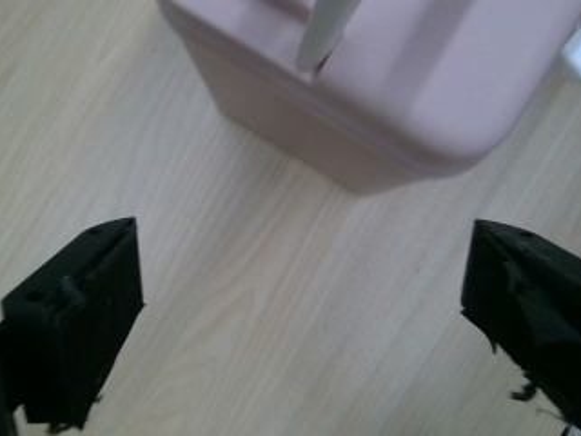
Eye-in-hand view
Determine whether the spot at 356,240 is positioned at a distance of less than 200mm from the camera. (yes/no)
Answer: no
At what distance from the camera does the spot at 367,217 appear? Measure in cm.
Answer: 29cm
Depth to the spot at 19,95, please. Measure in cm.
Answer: 28cm
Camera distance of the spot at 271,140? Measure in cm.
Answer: 28cm
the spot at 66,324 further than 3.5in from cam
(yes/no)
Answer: no
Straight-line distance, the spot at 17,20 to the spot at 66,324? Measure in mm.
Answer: 330mm
